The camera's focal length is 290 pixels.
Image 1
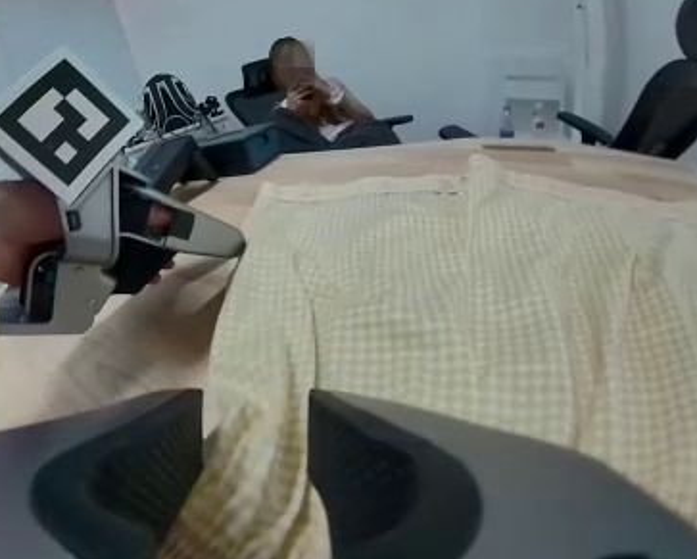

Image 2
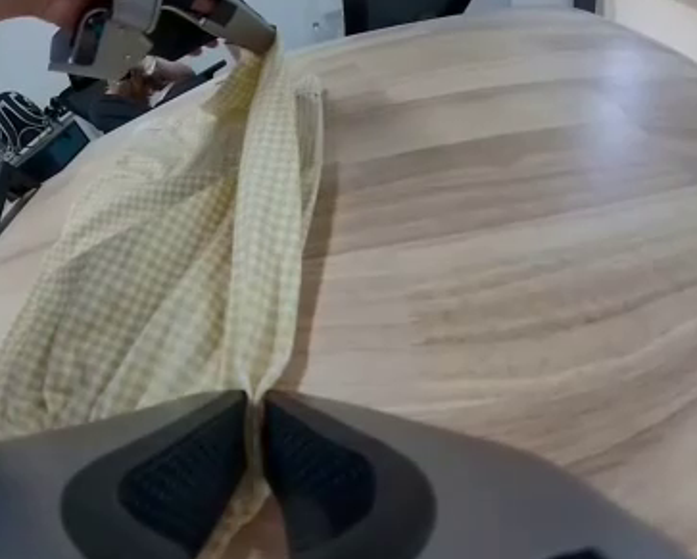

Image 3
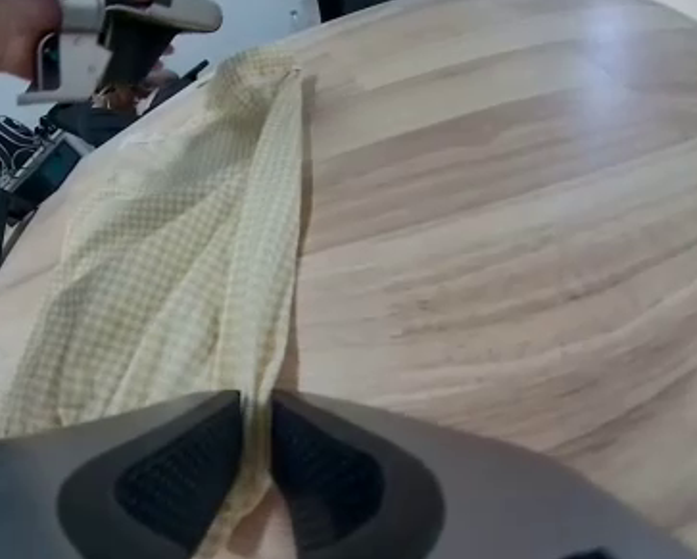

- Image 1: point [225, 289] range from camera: 223 mm.
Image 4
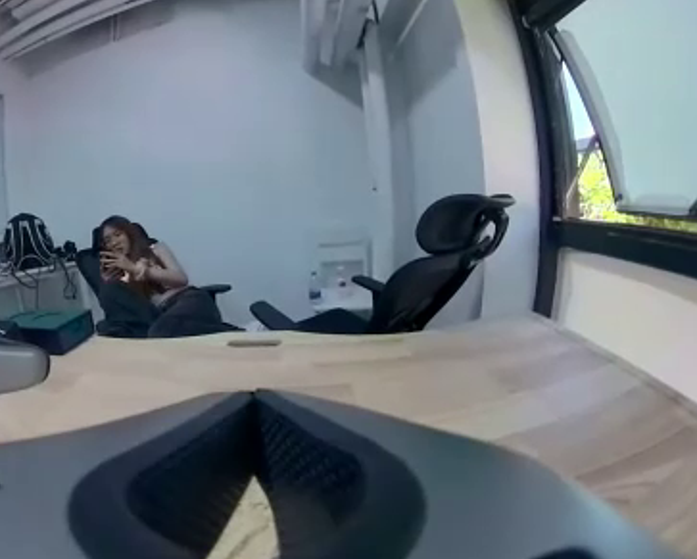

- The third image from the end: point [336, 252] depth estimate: 149 mm.
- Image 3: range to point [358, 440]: 81 mm.
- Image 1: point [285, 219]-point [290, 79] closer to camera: Point [285, 219].
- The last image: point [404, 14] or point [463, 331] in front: Point [463, 331].
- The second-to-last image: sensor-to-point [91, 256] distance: 152 mm.
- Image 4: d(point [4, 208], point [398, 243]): 3176 mm.
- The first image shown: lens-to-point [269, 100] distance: 1173 mm.
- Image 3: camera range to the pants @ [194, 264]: 141 mm.
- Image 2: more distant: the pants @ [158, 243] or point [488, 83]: Point [488, 83].
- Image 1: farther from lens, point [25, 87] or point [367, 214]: Point [367, 214].
